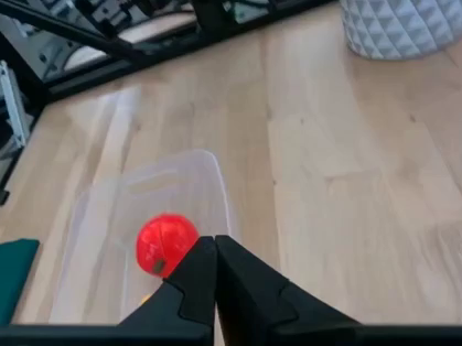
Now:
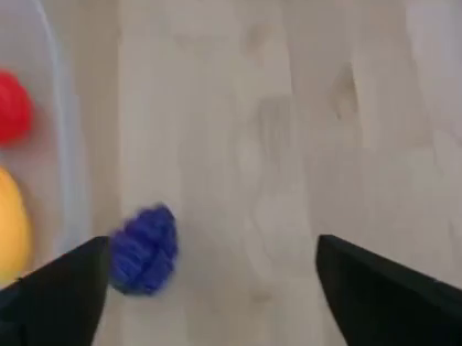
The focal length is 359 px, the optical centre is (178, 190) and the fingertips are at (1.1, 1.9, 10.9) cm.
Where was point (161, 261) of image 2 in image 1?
out of view
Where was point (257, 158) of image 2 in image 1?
[444, 286]
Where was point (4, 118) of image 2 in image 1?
[179, 252]
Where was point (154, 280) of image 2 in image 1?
out of view
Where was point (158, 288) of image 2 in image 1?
out of view
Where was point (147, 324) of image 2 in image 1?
out of view
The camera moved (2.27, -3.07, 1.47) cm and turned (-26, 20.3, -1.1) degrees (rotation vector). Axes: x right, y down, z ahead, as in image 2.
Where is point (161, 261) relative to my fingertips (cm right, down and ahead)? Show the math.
Same point in image 1: out of view, so can't triangulate
Estimated depth ≈ 23.6 cm
Right of the camera = (x - centre x) × depth / focal length = (161 - 178) × 23.6 / 359 = -1.1 cm
Down from the camera = (y - centre y) × depth / focal length = (261 - 190) × 23.6 / 359 = 4.7 cm
Offset = (right, down, depth) - fingertips = (-1.1, 4.7, 23.6) - (1.1, 1.9, 10.9) = (-2.2, 2.8, 12.7) cm
Between the fingers? no
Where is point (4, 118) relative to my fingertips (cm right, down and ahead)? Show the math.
Same point in image 1: (179, 252)
Lens distortion: small
With the camera's turn undone = (179, 252) rotated by (26, -20.3, 1.1) degrees = (42, 81)
Parallax in x = 42 - 4 = 38 px
Pixels from centre = 42 - 178 = -136 px
Depth = (focal length × move right - pixels from centre × move ahead) / parallax = (359 × 2.27 - (-136) × 1.47) / 38 = (814.93 - (-199.92)) / 38 = 1014.85 / 38 = 26.7 cm
Right of the camera = (x - centre x) × depth / focal length = (4 - 178) × 26.7 / 359 = -12.9 cm
Down from the camera = (y - centre y) × depth / focal length = (118 - 190) × 26.7 / 359 = -5.4 cm
Offset = (right, down, depth) - fingertips = (-12.9, -5.4, 26.7) - (1.1, 1.9, 10.9) = (-14.0, -7.3, 15.8) cm
Between the fingers? no
